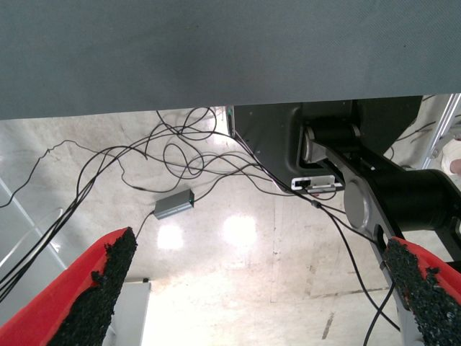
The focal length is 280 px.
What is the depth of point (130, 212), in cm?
153.3
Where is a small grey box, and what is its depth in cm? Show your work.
Location: (170, 205)
Edge pixels: (153, 211), (194, 196)
Apparent span = √((194 - 153)² + (211 - 196)²) = 44 px
Physical span ≈ 22.2 cm
Depth = focal length · physical span / apparent span = 280 · 22.2 / 44 = 141.3 cm
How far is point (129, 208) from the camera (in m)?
1.516
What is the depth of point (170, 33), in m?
0.195
